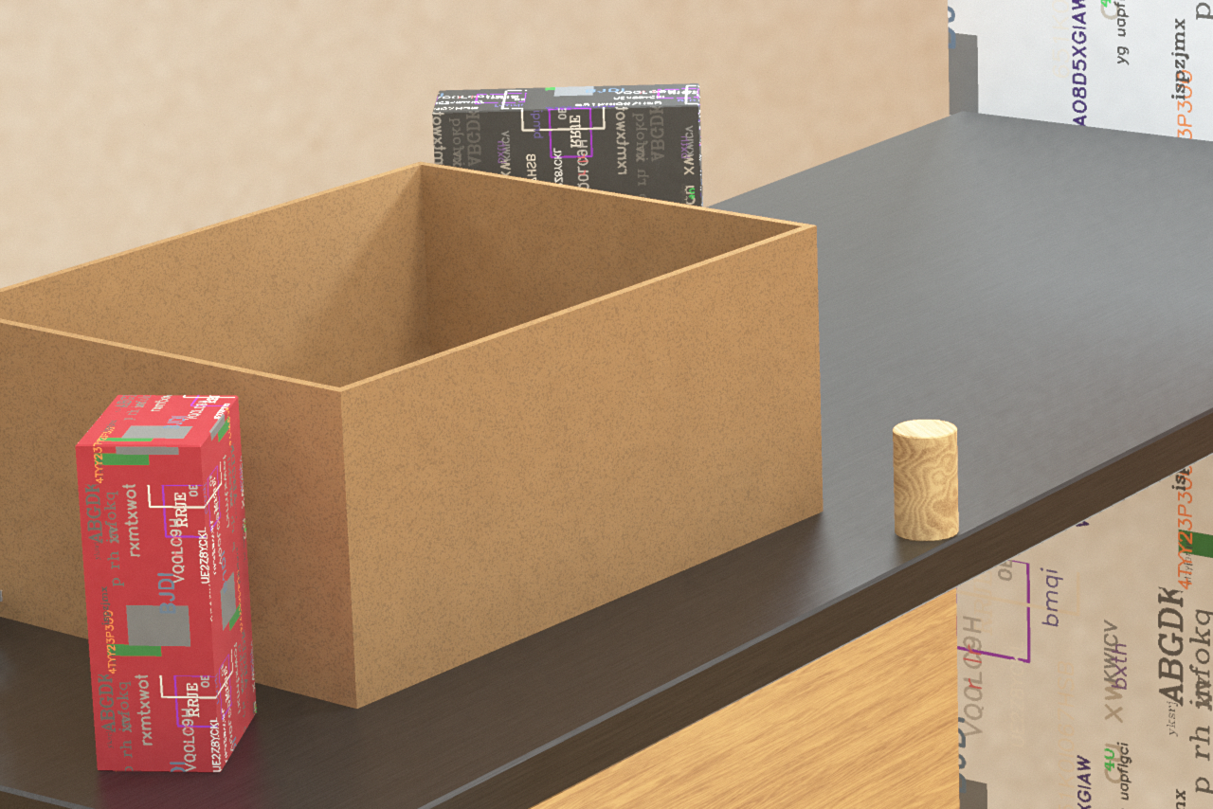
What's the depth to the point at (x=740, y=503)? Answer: 2.68 m
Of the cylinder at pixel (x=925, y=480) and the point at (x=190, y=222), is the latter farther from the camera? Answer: Yes
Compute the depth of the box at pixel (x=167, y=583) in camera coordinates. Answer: 2.34 m
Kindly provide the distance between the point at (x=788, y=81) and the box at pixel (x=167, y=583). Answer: 4.68 m
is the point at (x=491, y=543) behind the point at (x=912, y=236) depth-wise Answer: No
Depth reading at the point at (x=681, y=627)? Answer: 2.56 m
